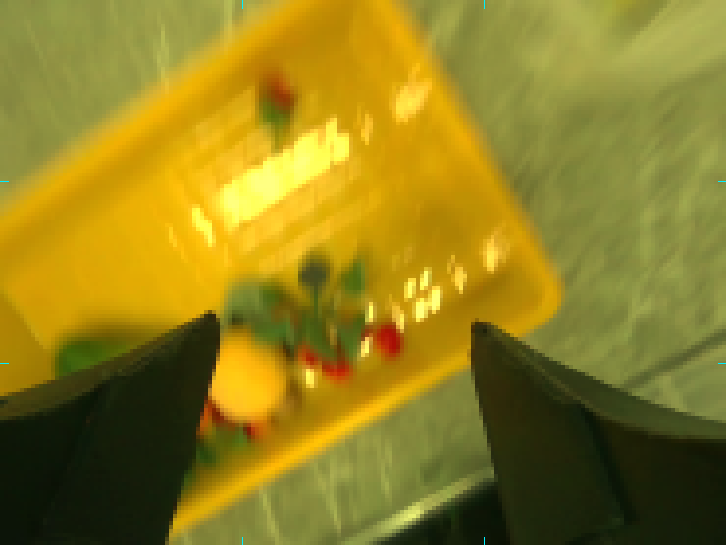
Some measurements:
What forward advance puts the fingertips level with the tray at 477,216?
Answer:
15.9 cm
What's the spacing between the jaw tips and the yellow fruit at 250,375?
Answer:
17.3 cm
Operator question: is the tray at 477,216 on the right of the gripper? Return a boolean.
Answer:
true
